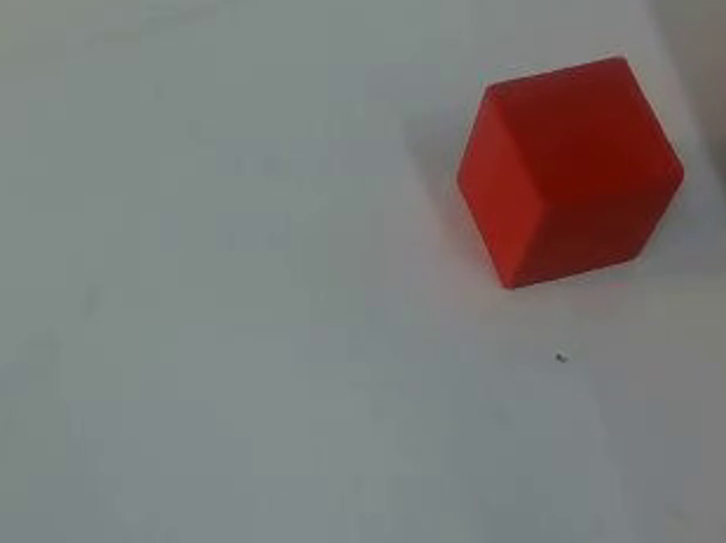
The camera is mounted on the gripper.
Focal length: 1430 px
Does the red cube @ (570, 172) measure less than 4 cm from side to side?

no

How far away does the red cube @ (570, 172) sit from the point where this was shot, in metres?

0.44 m

